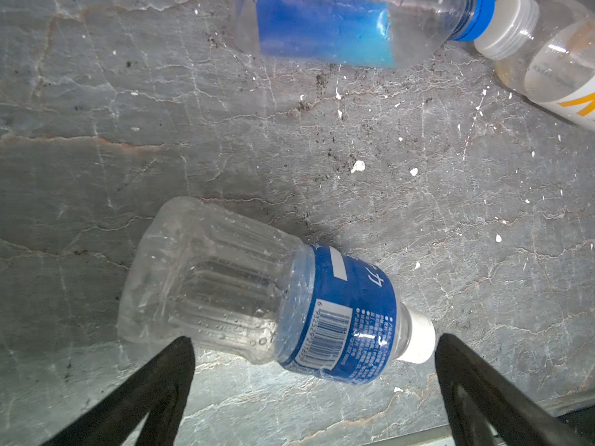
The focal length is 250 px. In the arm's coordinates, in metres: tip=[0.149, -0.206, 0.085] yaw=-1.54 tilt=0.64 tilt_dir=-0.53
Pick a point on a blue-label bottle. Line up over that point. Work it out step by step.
Blue-label bottle: at (276, 293)
Spot straight below the gripper: (303, 340)
Error right in the image: about -0.011 m
Error up in the image: about 0.019 m
Image right, in the arm's axes = (cos(yaw), sin(yaw)) = (cos(-1.54), sin(-1.54)) = (0.031, -1.000)
Image up, in the arm's axes = (-sin(yaw), cos(yaw)) = (1.000, 0.031)
Move = error right * image right + error up * image up = -0.011 * (0.031, -1.000) + 0.019 * (1.000, 0.031) = (0.019, 0.012) m
Target = tip + move = (0.149, -0.206) + (0.019, 0.012) = (0.168, -0.194) m
Distance to move = sqrt(0.019^2 + 0.012^2) = 0.022 m
Lined up already (within 0.02 m)? 0.022 >= 0.02, so no
